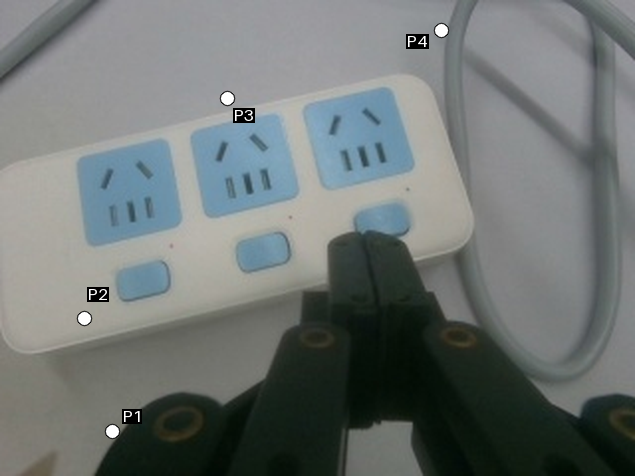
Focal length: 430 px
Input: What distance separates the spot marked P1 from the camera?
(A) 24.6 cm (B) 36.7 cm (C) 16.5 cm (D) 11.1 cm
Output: C
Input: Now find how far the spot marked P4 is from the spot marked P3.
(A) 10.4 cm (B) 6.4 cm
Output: A
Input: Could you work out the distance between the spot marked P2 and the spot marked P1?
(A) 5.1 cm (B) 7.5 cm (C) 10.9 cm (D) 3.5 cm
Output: A
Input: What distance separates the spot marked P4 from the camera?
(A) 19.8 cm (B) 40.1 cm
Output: A
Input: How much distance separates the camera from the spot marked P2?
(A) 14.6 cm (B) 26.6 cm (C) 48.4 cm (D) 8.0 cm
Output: A
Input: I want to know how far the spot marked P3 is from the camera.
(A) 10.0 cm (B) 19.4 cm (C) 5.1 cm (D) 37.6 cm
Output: B
